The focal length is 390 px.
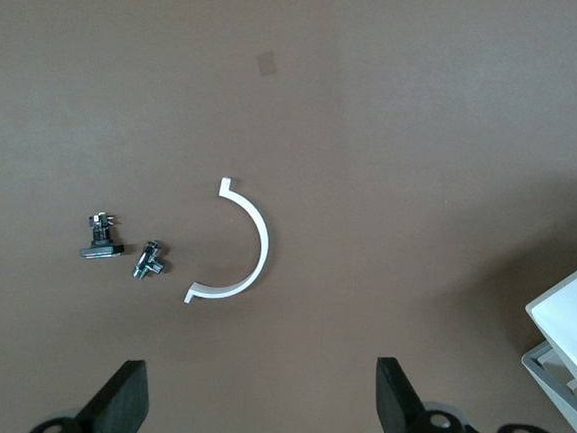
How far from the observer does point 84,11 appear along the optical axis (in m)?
0.54

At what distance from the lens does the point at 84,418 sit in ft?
0.37

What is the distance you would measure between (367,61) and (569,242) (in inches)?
15.03

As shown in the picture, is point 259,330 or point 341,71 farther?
point 259,330

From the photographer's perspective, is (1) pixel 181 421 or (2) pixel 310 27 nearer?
(2) pixel 310 27

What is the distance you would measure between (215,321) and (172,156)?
0.26 meters

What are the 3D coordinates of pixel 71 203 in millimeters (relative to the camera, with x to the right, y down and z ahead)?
(-332, -19, 590)

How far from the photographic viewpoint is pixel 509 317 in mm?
567

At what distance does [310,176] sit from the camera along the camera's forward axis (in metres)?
0.56

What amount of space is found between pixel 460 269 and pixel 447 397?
0.676 feet

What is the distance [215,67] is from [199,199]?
189mm

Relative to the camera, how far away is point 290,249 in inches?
22.75

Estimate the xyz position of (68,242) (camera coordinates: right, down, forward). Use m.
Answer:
(-0.342, 0.040, 0.600)

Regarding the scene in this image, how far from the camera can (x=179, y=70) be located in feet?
1.80

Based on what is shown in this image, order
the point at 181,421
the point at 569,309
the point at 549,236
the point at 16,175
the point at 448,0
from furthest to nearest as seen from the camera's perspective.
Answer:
the point at 181,421 > the point at 16,175 > the point at 549,236 > the point at 448,0 > the point at 569,309

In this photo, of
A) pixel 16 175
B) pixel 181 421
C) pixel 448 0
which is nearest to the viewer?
pixel 448 0

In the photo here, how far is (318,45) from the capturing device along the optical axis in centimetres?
52.9

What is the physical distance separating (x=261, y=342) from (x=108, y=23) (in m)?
0.52

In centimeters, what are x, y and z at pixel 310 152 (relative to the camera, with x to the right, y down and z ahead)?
(3.1, -9.0, 55.3)

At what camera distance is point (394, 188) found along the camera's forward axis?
0.55 meters

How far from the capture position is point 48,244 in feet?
1.98

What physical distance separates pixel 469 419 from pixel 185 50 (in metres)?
0.70

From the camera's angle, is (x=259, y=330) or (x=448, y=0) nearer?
(x=448, y=0)
